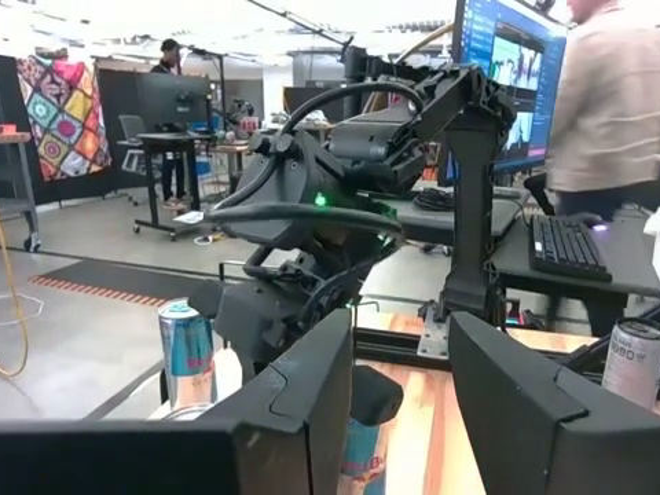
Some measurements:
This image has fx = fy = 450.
Query: How far does the camera sit from the spot at x=44, y=296?
Result: 3.06 m
Query: Does the spot at x=546, y=26 lie beyond 2 m of the camera? Answer yes or no.
Result: No
Query: How far from the camera would you say the spot at x=0, y=129 is?
Result: 3.72 m
